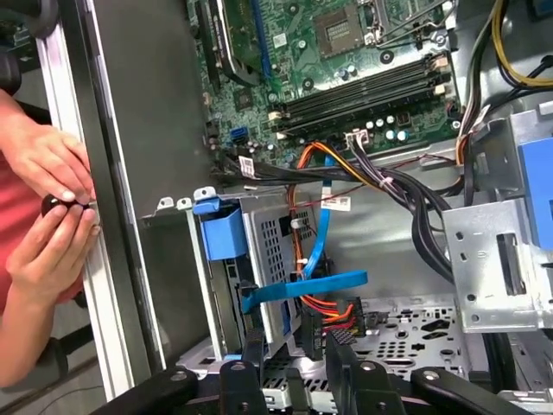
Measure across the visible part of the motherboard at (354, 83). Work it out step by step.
Physical span ~ 25.5 cm
Edges: (202, 83), (454, 83)
Apparent span = 454 - 202 = 252 px
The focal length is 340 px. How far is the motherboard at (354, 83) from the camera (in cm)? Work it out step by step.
Depth = focal length * physical span / apparent span = 340 * 25.5 / 252 = 34.4 cm
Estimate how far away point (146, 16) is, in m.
0.32
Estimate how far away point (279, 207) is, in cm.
28.3
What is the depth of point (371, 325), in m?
0.30
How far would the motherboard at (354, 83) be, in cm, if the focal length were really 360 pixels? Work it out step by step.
Depth = focal length * physical span / apparent span = 360 * 25.5 / 252 = 36.4 cm
